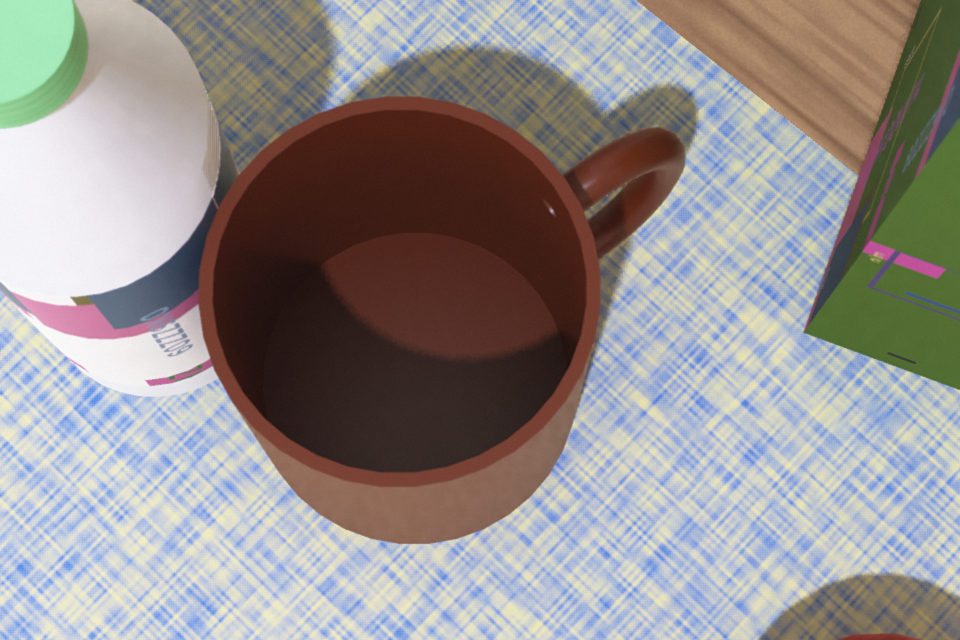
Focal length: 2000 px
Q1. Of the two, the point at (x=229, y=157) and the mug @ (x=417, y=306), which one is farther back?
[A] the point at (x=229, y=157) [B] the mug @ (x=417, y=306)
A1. [B] the mug @ (x=417, y=306)

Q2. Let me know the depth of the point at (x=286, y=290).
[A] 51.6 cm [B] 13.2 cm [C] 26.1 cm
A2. [A] 51.6 cm

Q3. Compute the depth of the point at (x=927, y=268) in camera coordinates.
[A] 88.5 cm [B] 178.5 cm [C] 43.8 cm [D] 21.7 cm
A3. [C] 43.8 cm

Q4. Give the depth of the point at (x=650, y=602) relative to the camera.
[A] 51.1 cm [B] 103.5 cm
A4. [A] 51.1 cm

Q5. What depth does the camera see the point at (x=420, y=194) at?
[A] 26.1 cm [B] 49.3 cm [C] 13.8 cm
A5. [B] 49.3 cm

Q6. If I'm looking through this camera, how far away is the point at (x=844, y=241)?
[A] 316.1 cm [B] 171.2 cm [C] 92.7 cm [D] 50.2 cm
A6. [D] 50.2 cm

